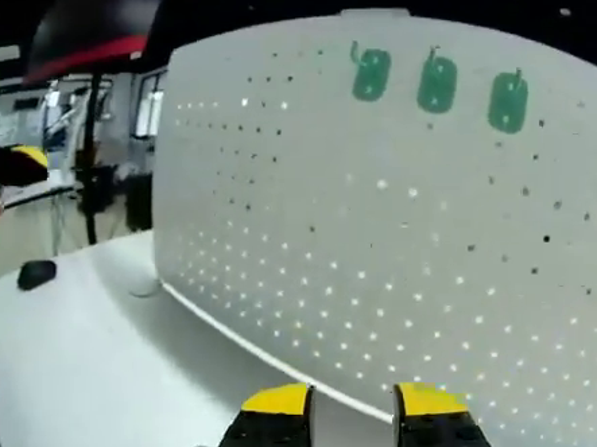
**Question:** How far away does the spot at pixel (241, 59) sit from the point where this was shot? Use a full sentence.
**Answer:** The spot at pixel (241, 59) sits 26.4 centimeters from the camera.

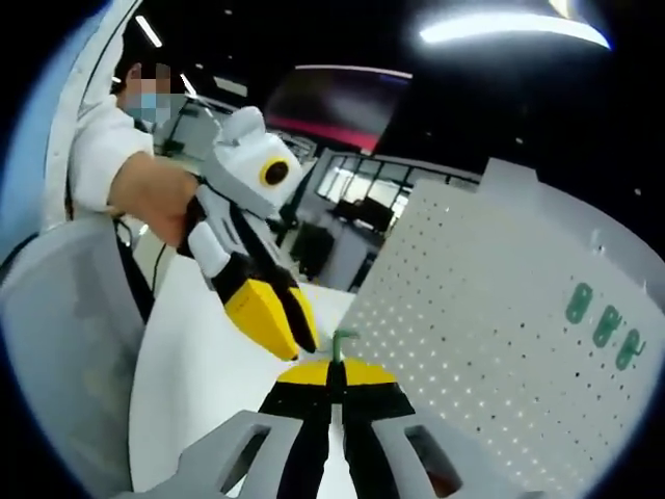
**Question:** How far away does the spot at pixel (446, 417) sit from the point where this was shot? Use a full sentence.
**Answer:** The spot at pixel (446, 417) sits 20.6 centimeters from the camera.

